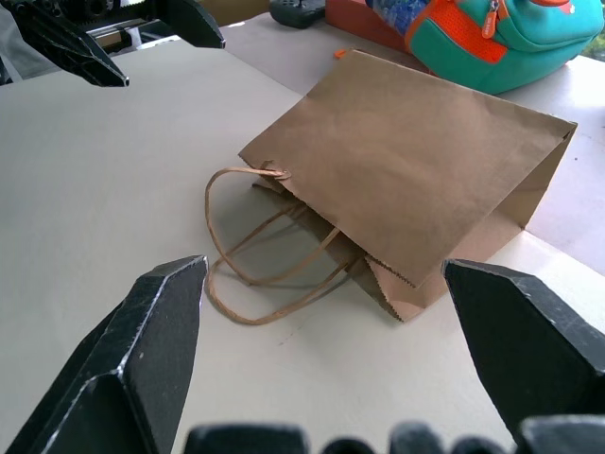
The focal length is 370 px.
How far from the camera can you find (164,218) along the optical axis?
33.2 cm

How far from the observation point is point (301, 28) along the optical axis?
653 mm

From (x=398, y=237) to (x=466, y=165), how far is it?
0.068m

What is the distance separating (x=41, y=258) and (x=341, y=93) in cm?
29.2

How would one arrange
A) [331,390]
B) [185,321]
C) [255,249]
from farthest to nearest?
[255,249]
[331,390]
[185,321]

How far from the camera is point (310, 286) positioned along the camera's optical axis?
0.891ft

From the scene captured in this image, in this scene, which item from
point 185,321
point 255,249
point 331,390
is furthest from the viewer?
point 255,249

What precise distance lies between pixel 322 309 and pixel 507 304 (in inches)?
7.32

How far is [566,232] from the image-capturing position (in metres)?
0.288

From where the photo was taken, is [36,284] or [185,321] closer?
[185,321]

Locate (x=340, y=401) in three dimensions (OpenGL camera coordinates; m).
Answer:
(0.025, -0.099, -0.212)

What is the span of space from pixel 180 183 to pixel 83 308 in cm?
14.7

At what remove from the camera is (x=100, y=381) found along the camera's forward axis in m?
0.056

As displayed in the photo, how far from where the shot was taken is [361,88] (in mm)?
317

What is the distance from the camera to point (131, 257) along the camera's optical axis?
0.303m

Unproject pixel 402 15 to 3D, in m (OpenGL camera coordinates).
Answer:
(0.129, 0.262, -0.453)

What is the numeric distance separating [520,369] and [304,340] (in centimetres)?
17.9

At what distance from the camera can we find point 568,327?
0.065 m

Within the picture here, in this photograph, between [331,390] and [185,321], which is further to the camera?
[331,390]

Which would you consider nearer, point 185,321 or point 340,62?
point 185,321

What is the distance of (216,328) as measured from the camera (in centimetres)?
25.2

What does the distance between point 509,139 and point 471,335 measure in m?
0.204

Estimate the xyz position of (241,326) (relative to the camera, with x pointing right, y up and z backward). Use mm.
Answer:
(-38, -66, -252)
